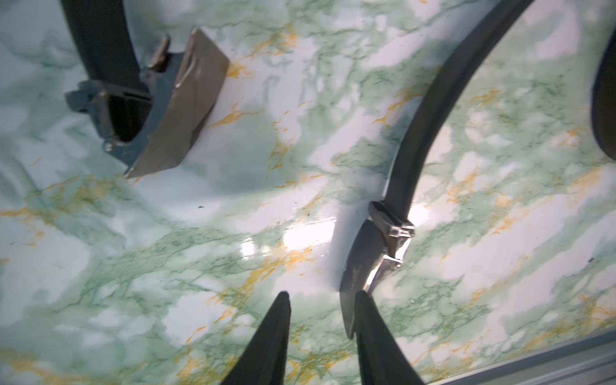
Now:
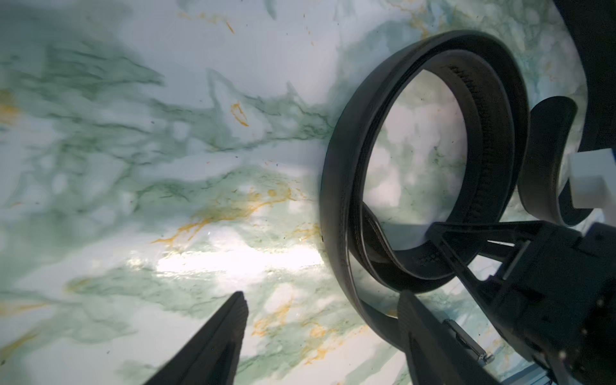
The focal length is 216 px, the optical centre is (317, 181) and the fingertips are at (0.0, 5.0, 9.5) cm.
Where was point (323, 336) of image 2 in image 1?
[508, 206]
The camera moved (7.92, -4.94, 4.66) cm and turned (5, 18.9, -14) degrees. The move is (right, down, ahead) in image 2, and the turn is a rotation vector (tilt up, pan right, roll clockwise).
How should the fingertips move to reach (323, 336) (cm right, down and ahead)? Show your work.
Same point in image 1: (508, 206)
Lens distortion: small, but non-square pixels can throw off triangulation
Depth by eye: about 17.5 cm
Right of the camera: about 0.4 cm
Down from the camera: about 11.9 cm
Offset = (right, down, depth) - fingertips = (0.4, 11.9, 17.5) - (0.0, 5.0, 9.5) = (0.4, 6.9, 8.0) cm
Would the fingertips close on that exact spot? no
